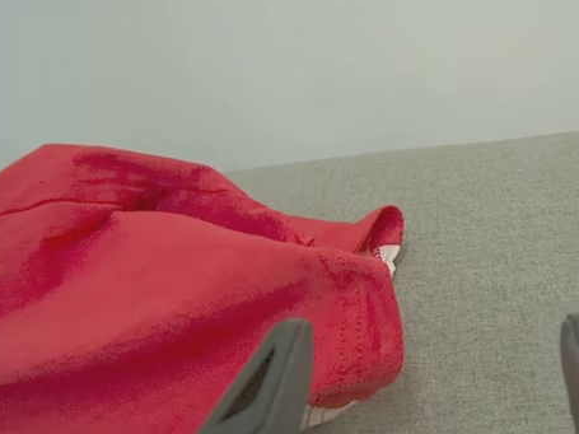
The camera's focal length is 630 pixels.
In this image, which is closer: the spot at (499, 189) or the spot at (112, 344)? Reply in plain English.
The spot at (112, 344) is nearer the lens.

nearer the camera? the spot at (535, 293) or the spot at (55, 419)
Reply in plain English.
The closer one is the spot at (55, 419).

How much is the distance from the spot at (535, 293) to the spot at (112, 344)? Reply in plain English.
The distance is about 0.167 m.

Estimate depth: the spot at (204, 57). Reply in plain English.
0.653 m.

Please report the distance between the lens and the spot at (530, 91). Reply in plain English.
The camera is 0.609 m from the spot at (530, 91).

